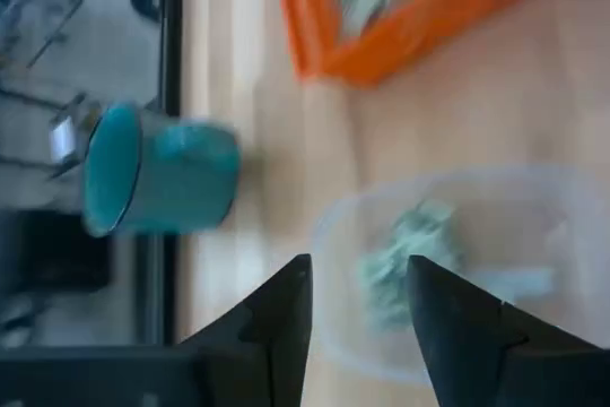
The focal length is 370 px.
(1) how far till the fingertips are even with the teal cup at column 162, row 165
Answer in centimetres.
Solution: 17.4 centimetres
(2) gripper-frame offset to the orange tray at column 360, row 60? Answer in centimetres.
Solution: 1.0 centimetres right, 6.3 centimetres up, 14.4 centimetres forward
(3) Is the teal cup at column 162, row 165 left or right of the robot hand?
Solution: Left
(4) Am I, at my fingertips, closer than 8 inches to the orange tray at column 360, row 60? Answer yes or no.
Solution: Yes
